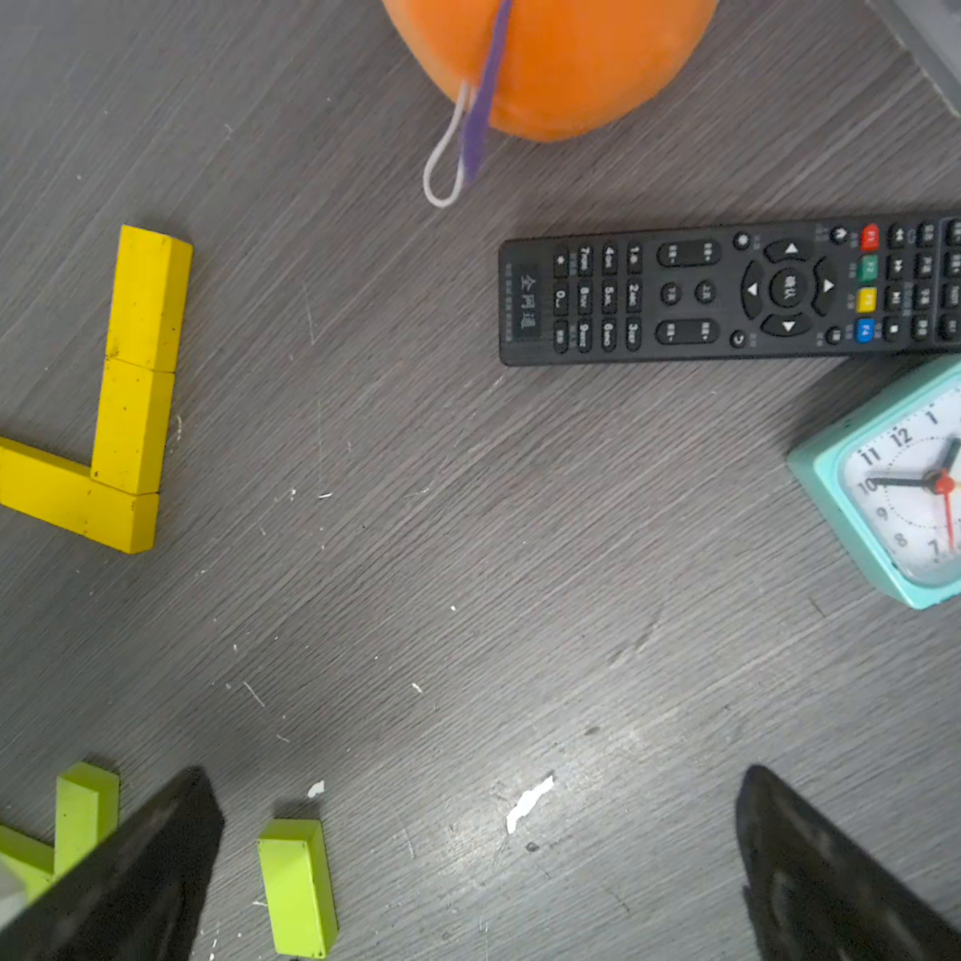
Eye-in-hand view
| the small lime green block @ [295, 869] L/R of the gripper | left |
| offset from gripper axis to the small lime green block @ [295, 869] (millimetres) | left: 101 / down: 202 |
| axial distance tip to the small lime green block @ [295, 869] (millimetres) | 102 |
